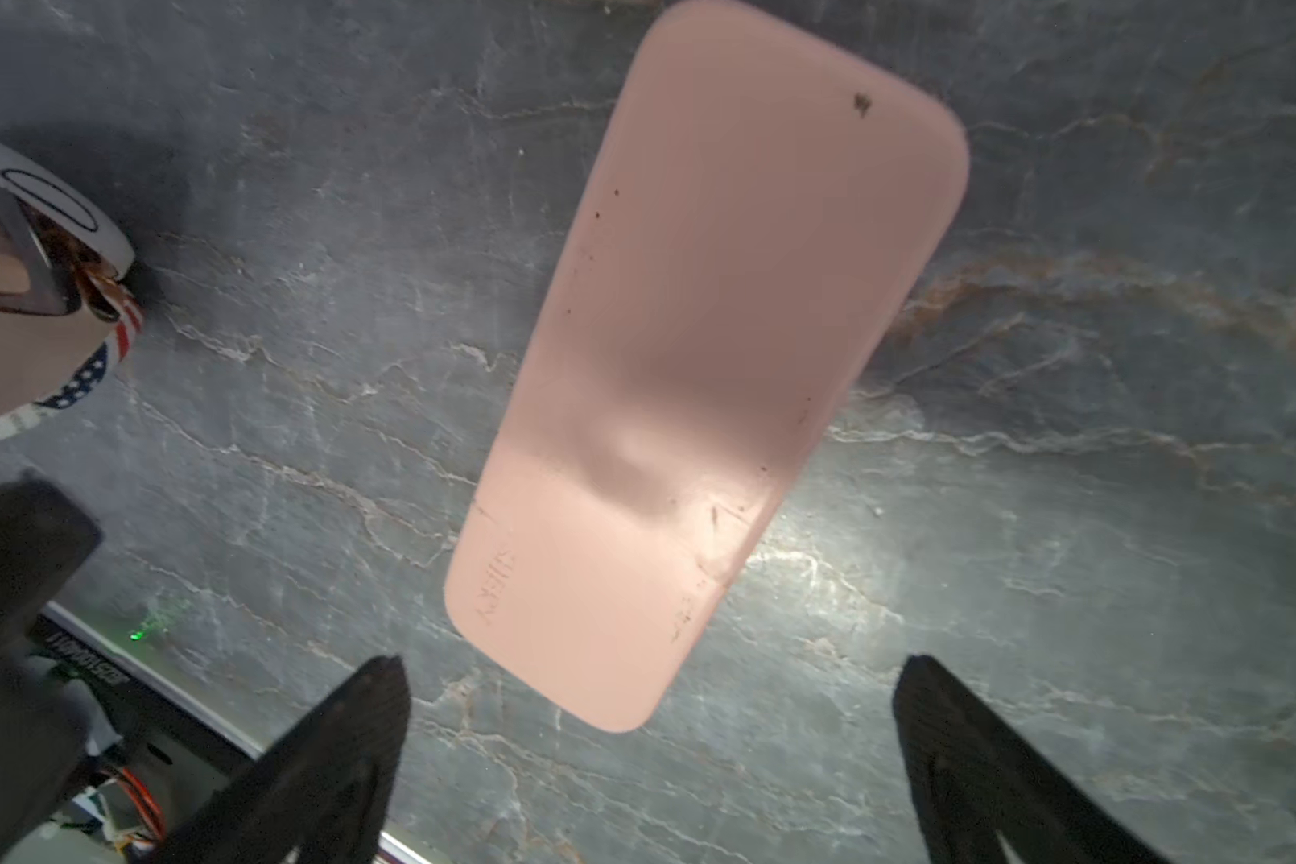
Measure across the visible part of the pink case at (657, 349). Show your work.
Actual size ≈ 6.2 cm
Edges: (551, 286), (816, 444)
Size in pixels = √((816 - 551)² + (444 - 286)²) = 309 px
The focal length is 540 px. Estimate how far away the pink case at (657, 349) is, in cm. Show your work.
Distance from the camera = focal length × actual size / size in pixels = 540 × 6.2 / 309 = 10.8 cm
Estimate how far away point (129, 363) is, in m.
0.201
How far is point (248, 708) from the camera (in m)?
0.234
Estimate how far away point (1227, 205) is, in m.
0.112
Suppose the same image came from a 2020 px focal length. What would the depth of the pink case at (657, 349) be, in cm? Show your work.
Distance from the camera = focal length × actual size / size in pixels = 2020 × 6.2 / 309 = 40.5 cm
